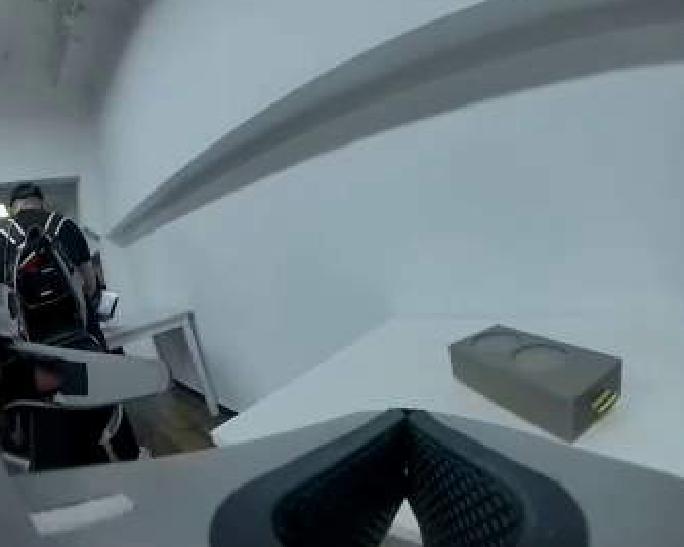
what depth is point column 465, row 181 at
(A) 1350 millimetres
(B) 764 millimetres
B
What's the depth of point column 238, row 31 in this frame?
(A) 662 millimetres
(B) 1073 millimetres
B
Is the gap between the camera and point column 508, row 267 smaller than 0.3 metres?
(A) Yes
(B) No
B
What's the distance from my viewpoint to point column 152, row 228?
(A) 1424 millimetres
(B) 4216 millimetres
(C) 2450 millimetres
C
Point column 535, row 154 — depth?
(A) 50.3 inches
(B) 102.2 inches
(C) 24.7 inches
C
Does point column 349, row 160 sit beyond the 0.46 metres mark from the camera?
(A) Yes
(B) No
A
